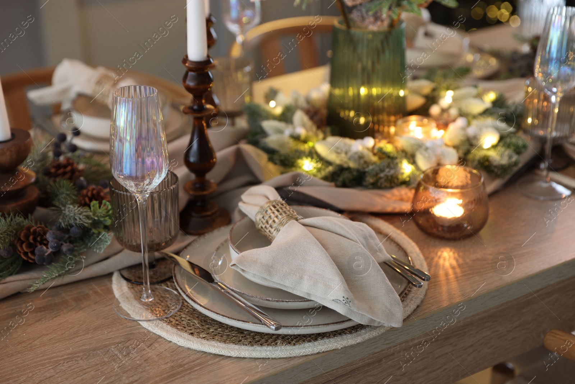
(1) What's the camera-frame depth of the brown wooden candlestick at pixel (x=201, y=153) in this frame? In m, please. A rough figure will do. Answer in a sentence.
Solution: Seen from the camera, the brown wooden candlestick at pixel (x=201, y=153) lies at a depth of 1.20 meters.
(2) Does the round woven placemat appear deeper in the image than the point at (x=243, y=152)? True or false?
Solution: false
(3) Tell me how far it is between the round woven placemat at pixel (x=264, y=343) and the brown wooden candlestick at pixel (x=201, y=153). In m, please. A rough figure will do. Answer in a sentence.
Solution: The distance of the round woven placemat at pixel (x=264, y=343) from the brown wooden candlestick at pixel (x=201, y=153) is about 0.33 meters.
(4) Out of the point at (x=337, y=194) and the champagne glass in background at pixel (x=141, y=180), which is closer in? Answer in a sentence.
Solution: Of the point at (x=337, y=194) and the champagne glass in background at pixel (x=141, y=180), nearest the camera position is the champagne glass in background at pixel (x=141, y=180).
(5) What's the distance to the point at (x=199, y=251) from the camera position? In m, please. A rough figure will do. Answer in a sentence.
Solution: Seen from the camera, the point at (x=199, y=251) lies at a depth of 1.13 meters.
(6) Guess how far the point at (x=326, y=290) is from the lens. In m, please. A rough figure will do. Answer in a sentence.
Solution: The depth at the point at (x=326, y=290) is 0.97 meters.
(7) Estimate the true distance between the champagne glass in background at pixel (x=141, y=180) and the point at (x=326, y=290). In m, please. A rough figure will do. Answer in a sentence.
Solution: Going straight from the champagne glass in background at pixel (x=141, y=180) to the point at (x=326, y=290) covers 0.25 meters.
